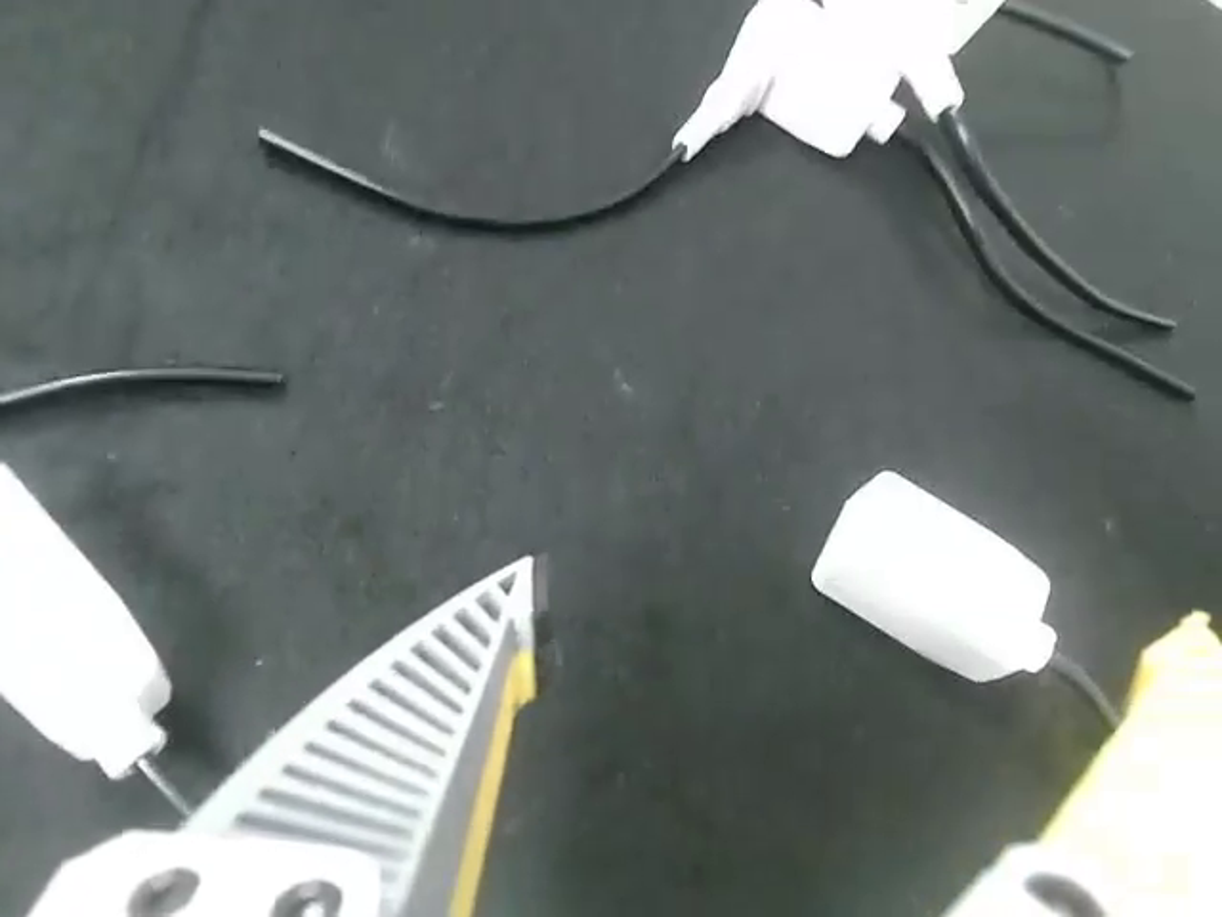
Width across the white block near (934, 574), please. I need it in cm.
3.4cm.

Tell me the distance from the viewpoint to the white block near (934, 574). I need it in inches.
7.8in.

